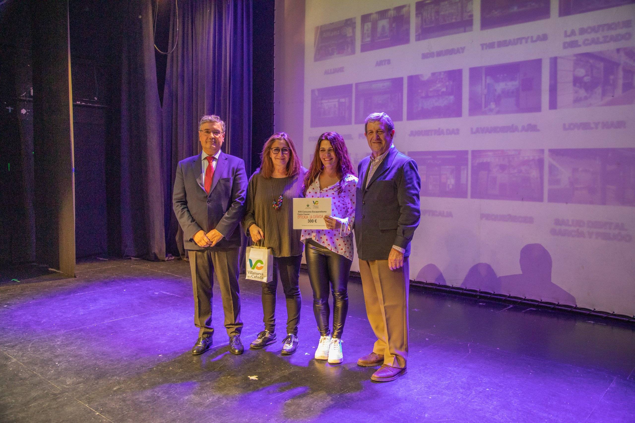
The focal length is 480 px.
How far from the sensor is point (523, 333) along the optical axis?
359 cm

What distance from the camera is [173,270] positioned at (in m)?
5.88

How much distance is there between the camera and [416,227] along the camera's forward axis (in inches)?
98.3

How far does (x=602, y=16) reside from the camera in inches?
154

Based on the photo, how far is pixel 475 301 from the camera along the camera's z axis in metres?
4.52

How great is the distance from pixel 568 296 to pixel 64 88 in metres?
5.58

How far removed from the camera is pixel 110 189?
7004 mm

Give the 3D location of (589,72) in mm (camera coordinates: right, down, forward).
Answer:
(2255, -1153, 4000)

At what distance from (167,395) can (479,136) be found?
139 inches

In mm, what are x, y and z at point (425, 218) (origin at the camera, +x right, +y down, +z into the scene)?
(1103, 74, 4945)

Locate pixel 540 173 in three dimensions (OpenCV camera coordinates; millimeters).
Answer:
(1975, -336, 4262)

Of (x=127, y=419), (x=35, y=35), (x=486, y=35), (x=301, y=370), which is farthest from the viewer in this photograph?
(x=35, y=35)

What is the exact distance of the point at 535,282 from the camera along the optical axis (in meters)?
4.32

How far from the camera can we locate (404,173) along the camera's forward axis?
2.58 m

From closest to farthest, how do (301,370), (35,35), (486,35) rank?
(301,370) → (486,35) → (35,35)

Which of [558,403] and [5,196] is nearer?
[558,403]

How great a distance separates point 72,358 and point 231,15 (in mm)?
4523

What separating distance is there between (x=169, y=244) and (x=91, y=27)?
10.6 ft

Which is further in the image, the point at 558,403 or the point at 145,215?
the point at 145,215

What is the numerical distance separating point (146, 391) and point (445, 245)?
323 cm

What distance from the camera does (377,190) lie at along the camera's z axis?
263 centimetres

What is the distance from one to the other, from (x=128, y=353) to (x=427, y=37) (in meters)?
3.97

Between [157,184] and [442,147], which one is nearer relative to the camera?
[442,147]
